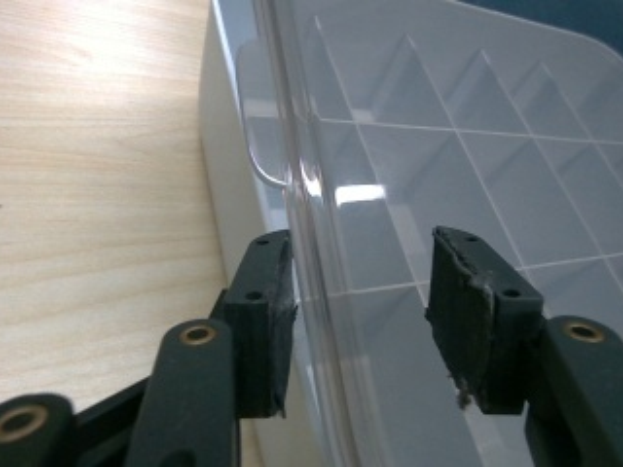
### From this vantage point, how far off is the spot at 182,185? Tell me briefly.
21.4 cm, roughly.

### Tell me if the spot at 121,115 is beyond 10 cm from the camera. Answer yes or no.
yes

### what is distance of the spot at 579,183 to the camera
Tell me briefly.
25.0 cm or so.

### Give me the depth of the spot at 150,329. Tell me briefly.
It's about 17.6 cm away.

### Out of the spot at 24,273 and the spot at 431,146, which is closer in? Tell me briefly.
The spot at 24,273 sits closer.

### Between the spot at 150,329 and the spot at 579,183, how far is it? Tell me briefly.
About 25.1 cm apart.

### Could you estimate how far the spot at 331,35 is from the camera? Tell me briefly.
Its depth is about 22.1 cm.

